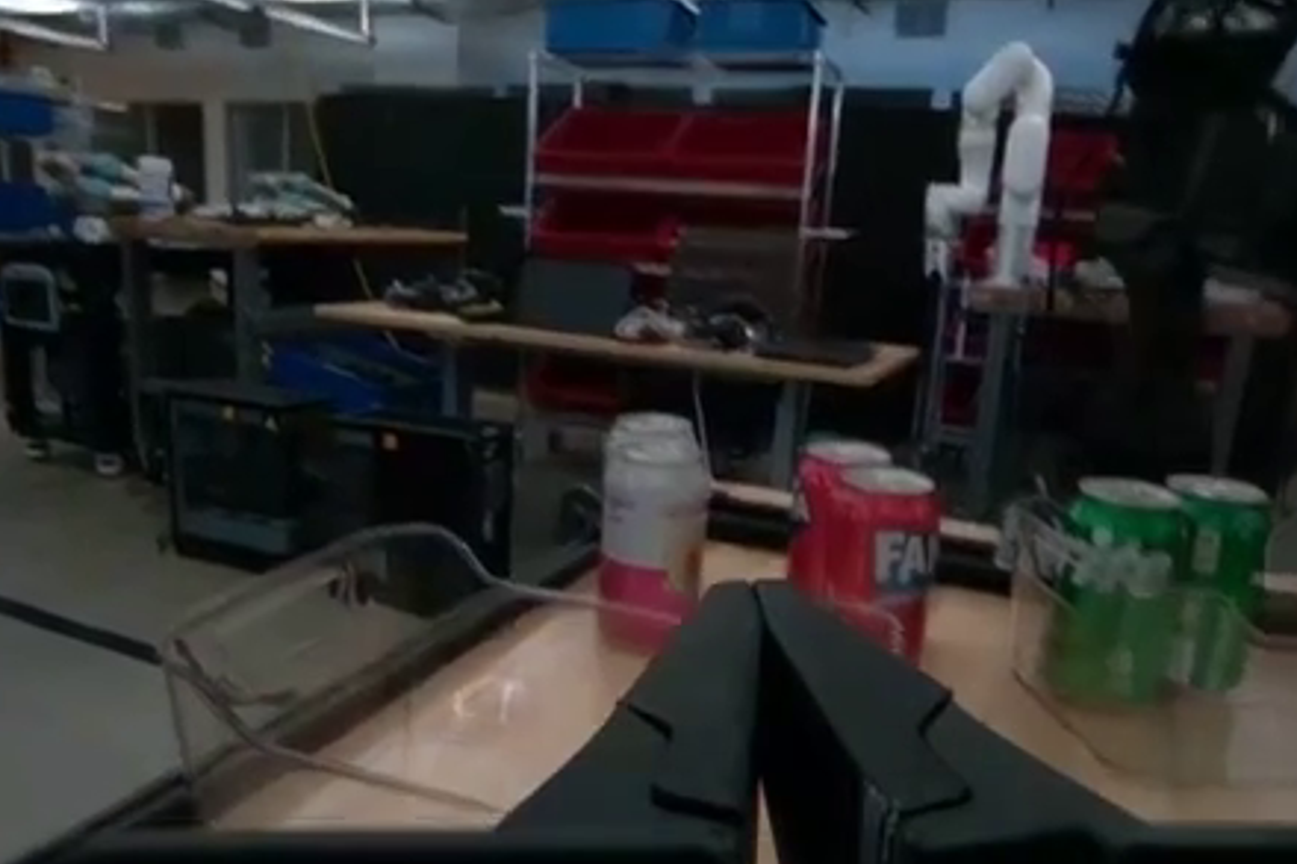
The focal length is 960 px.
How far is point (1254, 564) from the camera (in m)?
0.538
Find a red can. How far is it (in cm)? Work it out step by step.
Location: (882, 508)
Opposite edges: (823, 551), (934, 567)
Size in the image = sqrt((934 - 823)^2 + (567 - 551)^2) = 112 px
Physical size ≈ 6.3 cm
Distance from the camera = focal length * physical size / size in the image = 960 * 6.3 / 112 = 54.0 cm
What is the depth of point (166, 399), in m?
3.006
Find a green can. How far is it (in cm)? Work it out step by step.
Location: (1224, 502)
Opposite edges: (1218, 478), (1234, 684)
Size in the image = sqrt((1234 - 1218)^2 + (684 - 478)^2) = 207 px
Physical size ≈ 12.1 cm
Distance from the camera = focal length * physical size / size in the image = 960 * 12.1 / 207 = 56.1 cm
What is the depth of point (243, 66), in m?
4.920
